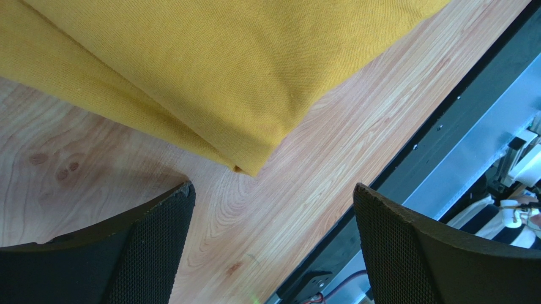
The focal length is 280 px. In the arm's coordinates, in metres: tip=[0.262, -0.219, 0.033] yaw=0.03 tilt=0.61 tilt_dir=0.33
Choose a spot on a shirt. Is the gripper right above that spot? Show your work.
Shirt: at (222, 63)
Going straight down, the gripper lands at: (256, 170)
Gap right in the image ≈ -0.012 m
Gap up in the image ≈ 0.065 m
Image right, in the arm's axes = (cos(yaw), sin(yaw)) = (cos(0.03), sin(0.03)) = (1.000, 0.030)
Image up, in the arm's axes = (-sin(yaw), cos(yaw)) = (-0.030, 1.000)
Move = gap right × image right + gap up × image up = -0.012 × (1.000, 0.030) + 0.065 × (-0.030, 1.000) = (-0.014, 0.065) m
New position = tip + move = (0.262, -0.219) + (-0.014, 0.065) = (0.248, -0.154) m
Length of the move = √((-0.014)² + 0.065²) = 0.066 m
Lined up (within 0.02 m)? 0.066 ≥ 0.02, so no
